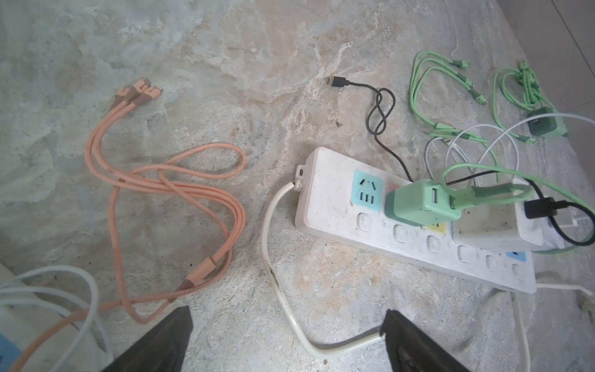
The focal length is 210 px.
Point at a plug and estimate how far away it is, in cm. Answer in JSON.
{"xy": [337, 81], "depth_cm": 26.5}
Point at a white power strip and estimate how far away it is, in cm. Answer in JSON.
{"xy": [339, 213], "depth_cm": 19.6}
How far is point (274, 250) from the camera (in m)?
0.201
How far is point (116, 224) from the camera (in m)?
0.170
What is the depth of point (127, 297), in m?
0.157
